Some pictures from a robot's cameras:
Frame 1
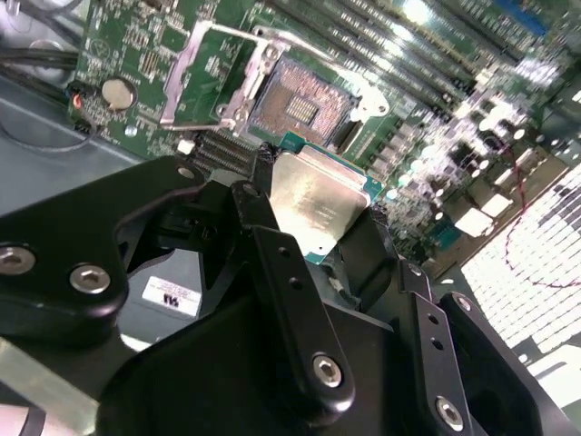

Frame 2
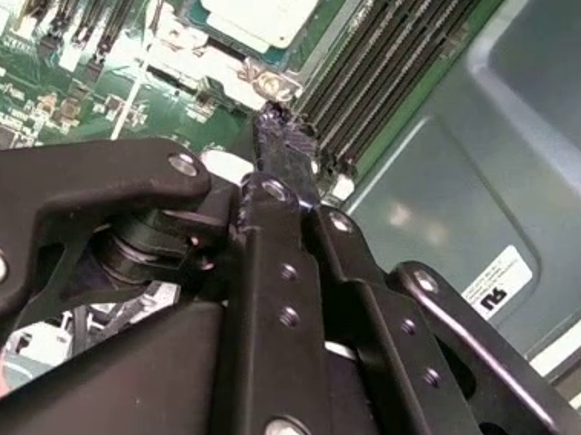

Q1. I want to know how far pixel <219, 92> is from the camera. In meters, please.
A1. 0.270 metres.

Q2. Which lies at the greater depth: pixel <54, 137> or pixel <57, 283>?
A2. Pixel <54, 137>.

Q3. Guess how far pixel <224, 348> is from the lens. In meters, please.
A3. 0.082 metres.

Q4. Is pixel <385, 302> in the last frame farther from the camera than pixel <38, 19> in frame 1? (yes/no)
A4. No.

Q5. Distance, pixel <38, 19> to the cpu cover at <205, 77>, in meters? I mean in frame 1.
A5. 0.114 metres.

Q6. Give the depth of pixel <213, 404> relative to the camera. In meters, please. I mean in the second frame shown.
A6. 0.074 metres.

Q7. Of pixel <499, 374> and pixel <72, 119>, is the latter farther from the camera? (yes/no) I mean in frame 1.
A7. Yes.

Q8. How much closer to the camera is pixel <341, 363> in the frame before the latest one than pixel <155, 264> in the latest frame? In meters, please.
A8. 0.046 metres.

